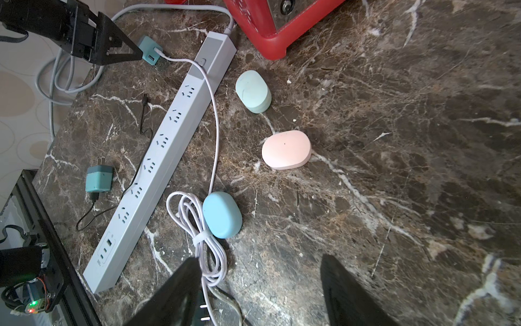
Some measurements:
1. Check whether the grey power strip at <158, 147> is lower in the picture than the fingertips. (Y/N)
N.
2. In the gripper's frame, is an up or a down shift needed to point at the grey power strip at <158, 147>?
In gripper coordinates, pointing straight at the grey power strip at <158, 147> requires the gripper to move down.
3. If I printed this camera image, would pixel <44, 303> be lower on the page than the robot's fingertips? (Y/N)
Y.
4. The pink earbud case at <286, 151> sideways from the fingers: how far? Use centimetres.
3.0cm to the right to line up with the pink earbud case at <286, 151>.
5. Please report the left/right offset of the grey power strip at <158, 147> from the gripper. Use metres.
Just about 0.165m to the left.
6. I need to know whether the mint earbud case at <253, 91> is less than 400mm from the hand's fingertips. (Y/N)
Y
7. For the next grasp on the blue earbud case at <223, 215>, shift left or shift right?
Left!
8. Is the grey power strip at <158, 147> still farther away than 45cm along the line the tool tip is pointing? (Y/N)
N
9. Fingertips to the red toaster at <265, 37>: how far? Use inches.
About 9.9in.
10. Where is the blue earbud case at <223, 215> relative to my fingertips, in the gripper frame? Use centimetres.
In gripper coordinates, the offset from the fingertips to the blue earbud case at <223, 215> is 4.7cm to the left, 6.9cm down and 11.2cm forward.
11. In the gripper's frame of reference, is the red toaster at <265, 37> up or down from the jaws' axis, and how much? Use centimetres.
In the end effector's frame, the vertical correction needed to align with the red toaster at <265, 37> is 11.8cm up.
